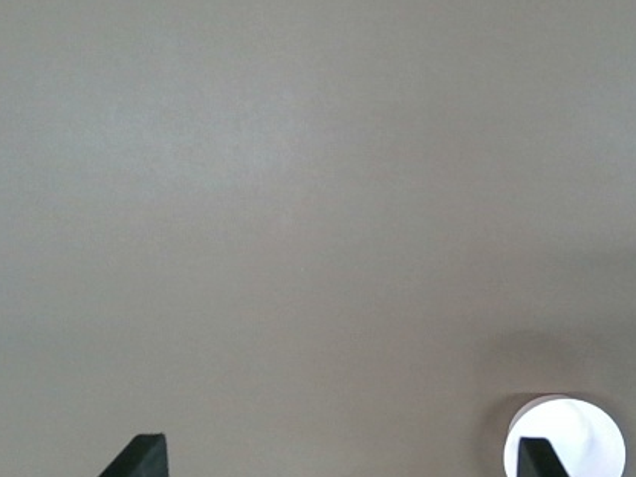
distance camera the spot at pixel <295, 135>
I need it in centimetres. 60.4 cm.
From where this photo was taken, how far away is the spot at pixel <0, 395> (centimetres)? 67.8 cm.
Say the depth of the spot at pixel <75, 447>. I need it in centimetres. 67.1 cm.
